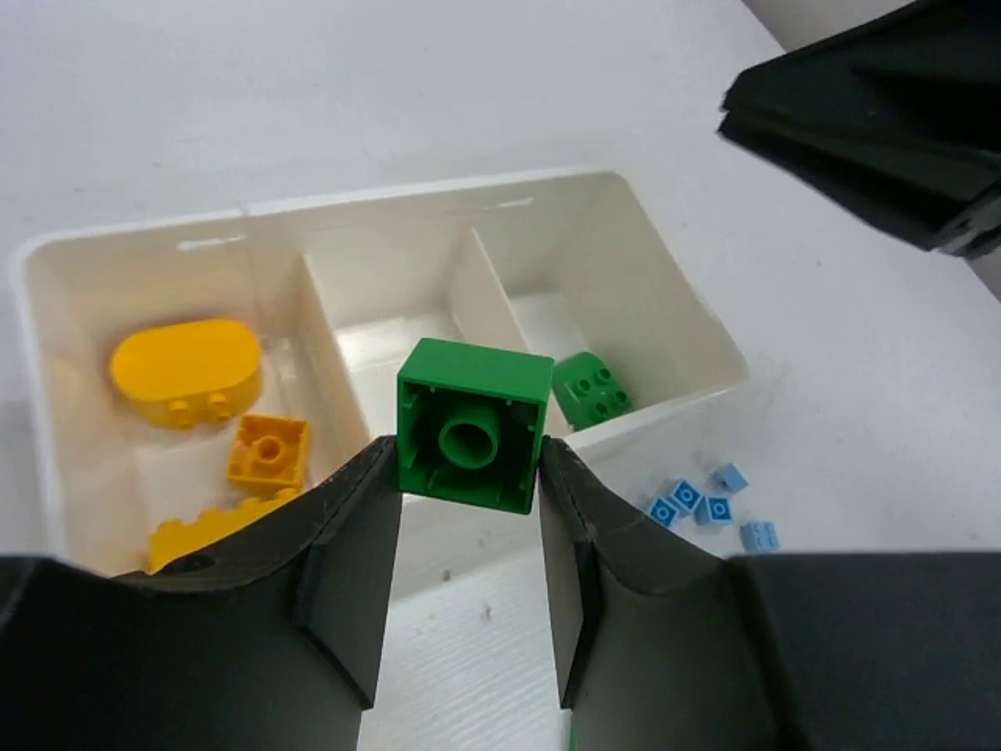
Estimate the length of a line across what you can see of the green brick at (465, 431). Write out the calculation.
Physical size ≈ 3.7 cm
Edge pixels: (454, 501), (479, 346)
Apparent size = sqrt((479 - 454)^2 + (501 - 346)^2) = 157 px
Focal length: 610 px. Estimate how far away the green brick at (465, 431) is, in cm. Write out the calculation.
Depth = focal length * physical size / apparent size = 610 * 3.7 / 157 = 14.4 cm
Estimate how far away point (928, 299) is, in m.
0.520
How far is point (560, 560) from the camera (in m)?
0.101
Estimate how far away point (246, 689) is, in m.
0.060
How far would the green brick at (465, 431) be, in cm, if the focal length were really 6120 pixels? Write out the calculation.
Depth = focal length * physical size / apparent size = 6120 * 3.7 / 157 = 144.2 cm
